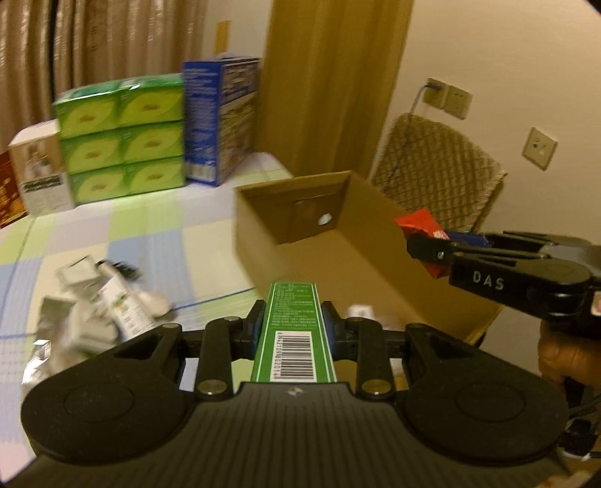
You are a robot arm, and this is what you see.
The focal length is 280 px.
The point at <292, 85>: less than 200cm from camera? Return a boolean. true
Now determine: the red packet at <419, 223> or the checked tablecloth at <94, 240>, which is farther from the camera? The checked tablecloth.
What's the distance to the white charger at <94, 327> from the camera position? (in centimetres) The depth is 26.6cm.
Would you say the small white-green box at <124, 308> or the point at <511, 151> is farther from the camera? It's the point at <511, 151>.
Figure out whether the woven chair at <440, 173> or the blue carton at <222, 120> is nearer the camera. The blue carton sits closer.
